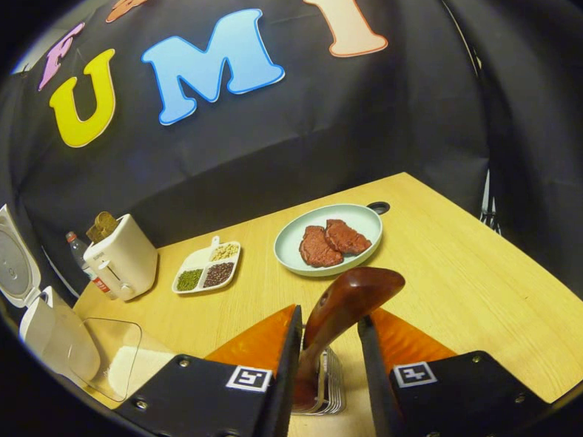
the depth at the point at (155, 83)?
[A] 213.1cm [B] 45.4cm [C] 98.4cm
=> B
